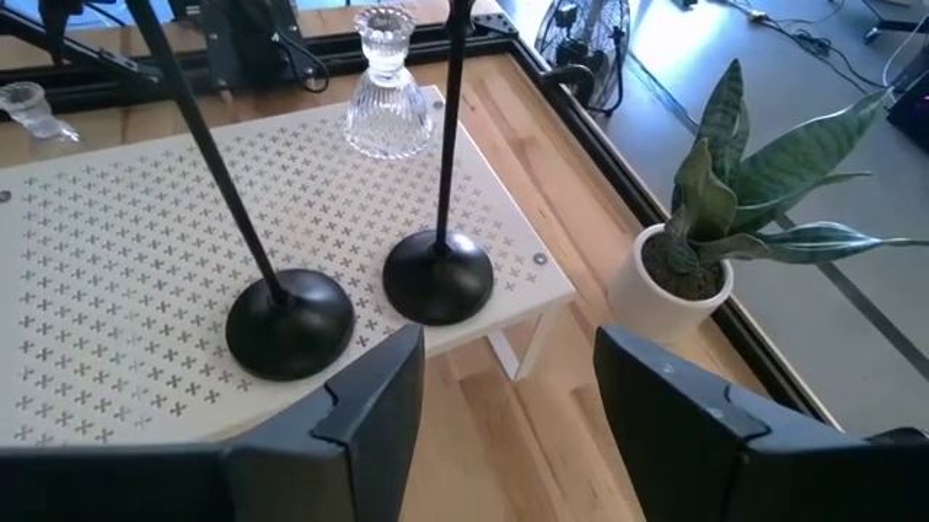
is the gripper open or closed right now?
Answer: it's open
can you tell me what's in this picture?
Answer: a robot gripper is over a wooden table with a white perforated stand holding two black round-based poles and clear ribbed glass pieces, next to a leafy plant in a white pot.
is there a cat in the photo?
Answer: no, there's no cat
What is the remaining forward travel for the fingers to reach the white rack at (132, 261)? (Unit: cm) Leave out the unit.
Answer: 16.9
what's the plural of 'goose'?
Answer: geese
